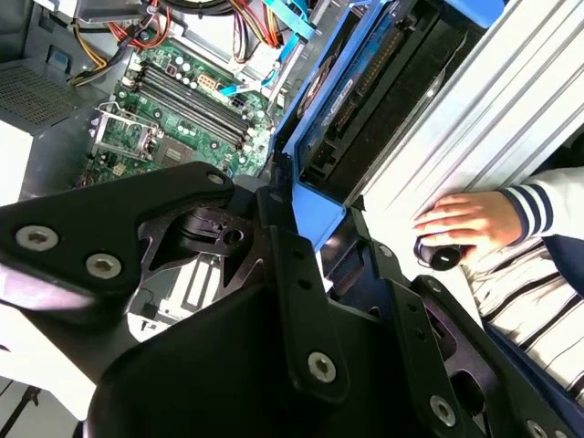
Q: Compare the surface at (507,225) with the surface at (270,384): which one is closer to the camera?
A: The surface at (270,384).
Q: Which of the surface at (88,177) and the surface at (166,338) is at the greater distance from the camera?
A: The surface at (88,177).
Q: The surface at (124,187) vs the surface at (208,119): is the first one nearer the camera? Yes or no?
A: Yes.
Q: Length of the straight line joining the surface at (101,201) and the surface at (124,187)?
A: About 0.3 inches.
